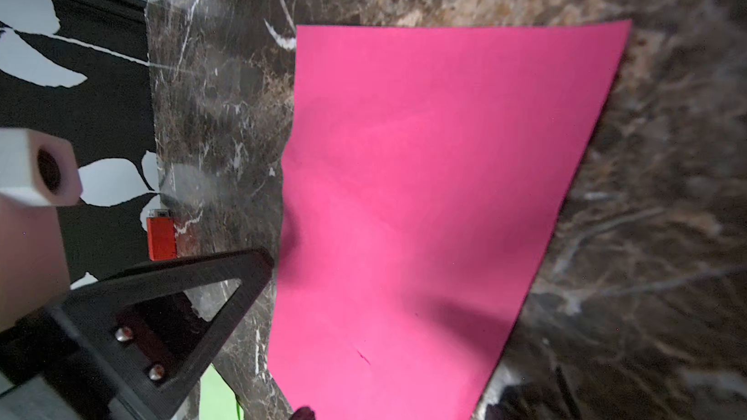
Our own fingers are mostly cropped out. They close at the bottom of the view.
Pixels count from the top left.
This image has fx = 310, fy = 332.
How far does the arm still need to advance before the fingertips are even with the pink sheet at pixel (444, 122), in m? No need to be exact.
~0.04 metres.
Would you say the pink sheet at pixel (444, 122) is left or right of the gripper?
Right.
